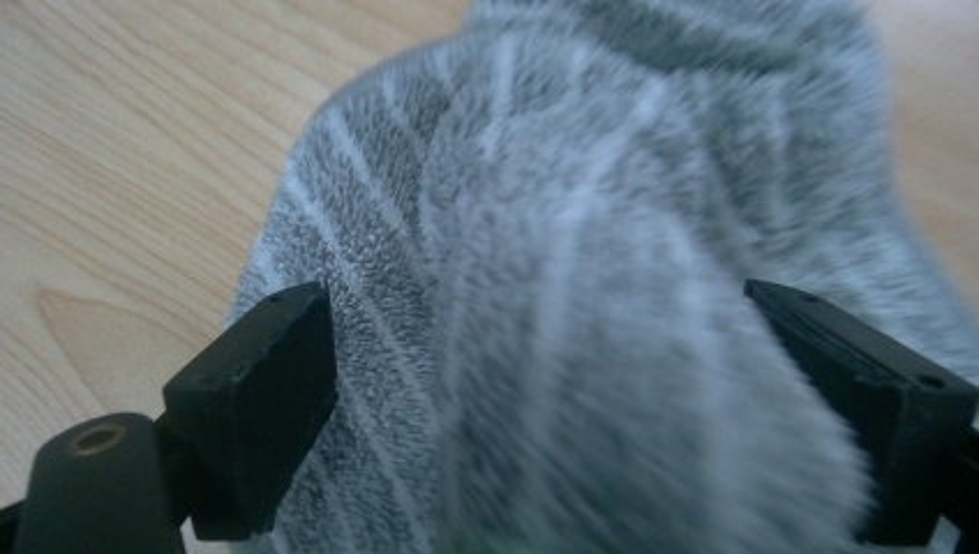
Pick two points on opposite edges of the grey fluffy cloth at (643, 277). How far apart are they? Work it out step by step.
Real size ≈ 15.2 cm
Endpoints: (243, 277), (943, 277)
Size in pixels = 943 - 243 = 700 px
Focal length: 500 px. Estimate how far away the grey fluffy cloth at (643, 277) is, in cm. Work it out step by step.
Depth = focal length · real size / size in pixels = 500 · 15.2 / 700 = 10.9 cm
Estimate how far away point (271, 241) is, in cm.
11.2
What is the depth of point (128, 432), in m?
0.061
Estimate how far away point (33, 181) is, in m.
0.145
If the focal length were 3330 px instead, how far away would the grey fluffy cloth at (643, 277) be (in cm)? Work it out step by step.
Depth = focal length · real size / size in pixels = 3330 · 15.2 / 700 = 72.3 cm
